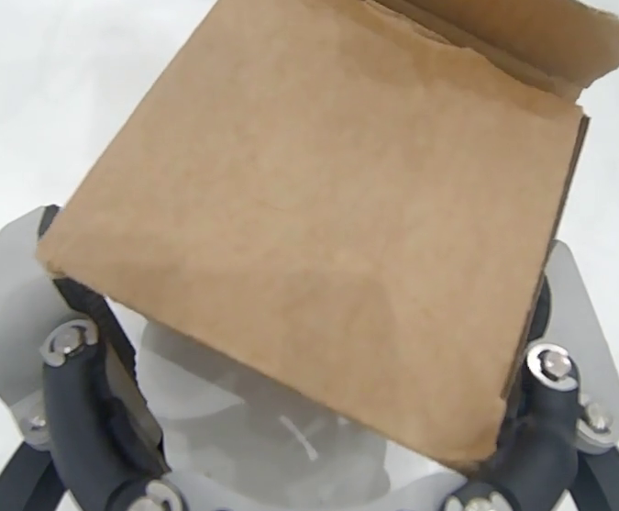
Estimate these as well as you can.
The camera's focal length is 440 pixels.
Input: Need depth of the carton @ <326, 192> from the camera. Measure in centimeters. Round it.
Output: 8 cm
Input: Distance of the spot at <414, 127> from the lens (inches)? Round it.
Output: 3 in
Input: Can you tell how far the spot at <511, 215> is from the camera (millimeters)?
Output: 86 mm
